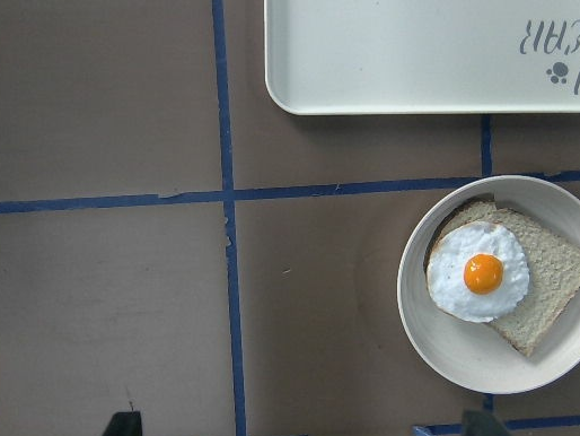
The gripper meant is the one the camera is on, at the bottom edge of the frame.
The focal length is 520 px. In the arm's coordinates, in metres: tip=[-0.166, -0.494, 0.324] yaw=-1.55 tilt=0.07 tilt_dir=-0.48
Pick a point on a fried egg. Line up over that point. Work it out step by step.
Fried egg: pixel (477, 271)
Spot straight below the gripper: (261, 281)
Offset right in the picture ≈ 0.188 m
Offset up in the picture ≈ 0.009 m
Picture right, in the arm's axes = (cos(yaw), sin(yaw)) = (cos(-1.55), sin(-1.55)) = (0.021, -1.000)
Picture up, in the arm's axes = (-sin(yaw), cos(yaw)) = (1.000, 0.021)
Move = offset right * picture right + offset up * picture up = 0.188 * (0.021, -1.000) + 0.009 * (1.000, 0.021) = (0.013, -0.188) m
Target = tip + move = (-0.166, -0.494) + (0.013, -0.188) = (-0.153, -0.682) m
Length of the move = sqrt(0.013^2 + (-0.188)^2) = 0.188 m
Lined up to begin with (within 0.02 m)? 0.188 >= 0.02, so no
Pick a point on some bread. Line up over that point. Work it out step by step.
Bread: pixel (561, 266)
Spot straight below the gripper: (261, 281)
Offset right in the picture ≈ 0.271 m
Offset up in the picture ≈ 0.010 m
Picture right, in the arm's axes = (cos(yaw), sin(yaw)) = (cos(-1.55), sin(-1.55)) = (0.021, -1.000)
Picture up, in the arm's axes = (-sin(yaw), cos(yaw)) = (1.000, 0.021)
Move = offset right * picture right + offset up * picture up = 0.271 * (0.021, -1.000) + 0.010 * (1.000, 0.021) = (0.016, -0.271) m
Target = tip + move = (-0.166, -0.494) + (0.016, -0.271) = (-0.150, -0.765) m
Length of the move = sqrt(0.016^2 + (-0.271)^2) = 0.271 m
Lined up to begin with (within 0.02 m)? 0.271 >= 0.02, so no
